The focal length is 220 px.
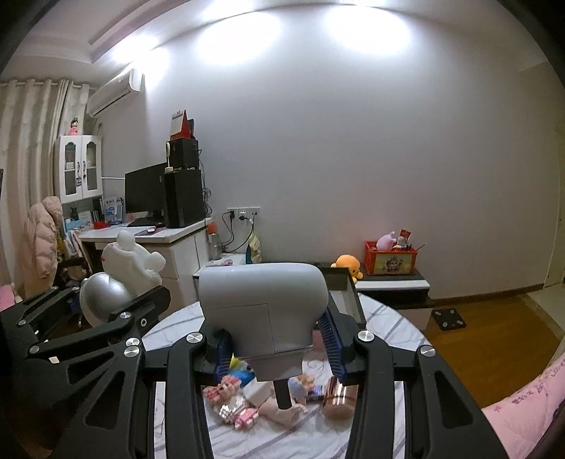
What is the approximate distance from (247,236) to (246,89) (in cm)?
108.5

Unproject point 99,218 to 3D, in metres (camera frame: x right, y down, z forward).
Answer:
(-1.993, -0.265, 1.822)

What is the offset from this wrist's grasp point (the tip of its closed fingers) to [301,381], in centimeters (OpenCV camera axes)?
(2.8, 13.7, 10.2)

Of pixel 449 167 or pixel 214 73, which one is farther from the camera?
pixel 214 73

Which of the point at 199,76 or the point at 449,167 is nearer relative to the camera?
the point at 449,167

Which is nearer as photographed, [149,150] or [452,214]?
[452,214]

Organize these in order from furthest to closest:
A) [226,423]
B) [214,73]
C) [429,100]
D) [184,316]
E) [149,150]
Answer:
[149,150], [214,73], [429,100], [184,316], [226,423]

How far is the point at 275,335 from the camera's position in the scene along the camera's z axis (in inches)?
3.20

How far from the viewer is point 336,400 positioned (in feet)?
0.660

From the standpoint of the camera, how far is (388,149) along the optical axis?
1.215 meters

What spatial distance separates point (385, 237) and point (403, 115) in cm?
85.9

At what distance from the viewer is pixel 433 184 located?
1.205m

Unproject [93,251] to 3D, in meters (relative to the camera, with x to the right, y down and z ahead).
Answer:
(-1.634, 0.084, 1.413)

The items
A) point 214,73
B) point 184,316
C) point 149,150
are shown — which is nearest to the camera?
point 184,316

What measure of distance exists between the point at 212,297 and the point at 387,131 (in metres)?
1.533

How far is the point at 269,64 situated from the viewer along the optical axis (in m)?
1.180

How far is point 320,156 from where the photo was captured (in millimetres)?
1319

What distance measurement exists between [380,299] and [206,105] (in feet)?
5.859

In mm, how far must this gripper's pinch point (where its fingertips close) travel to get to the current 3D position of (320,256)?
1409

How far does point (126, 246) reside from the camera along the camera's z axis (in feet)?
0.403

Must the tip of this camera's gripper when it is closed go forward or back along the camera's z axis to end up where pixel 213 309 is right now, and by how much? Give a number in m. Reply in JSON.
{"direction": "back", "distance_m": 0.050}

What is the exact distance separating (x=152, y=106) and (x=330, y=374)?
7.139 ft

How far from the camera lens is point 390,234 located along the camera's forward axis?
4.074 ft

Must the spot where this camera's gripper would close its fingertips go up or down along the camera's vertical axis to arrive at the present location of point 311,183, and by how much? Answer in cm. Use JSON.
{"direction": "up", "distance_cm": 41.8}

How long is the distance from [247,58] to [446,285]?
235.7 centimetres

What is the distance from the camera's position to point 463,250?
4.140 feet

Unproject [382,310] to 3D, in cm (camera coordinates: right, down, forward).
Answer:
(22.7, 14.9, 41.9)
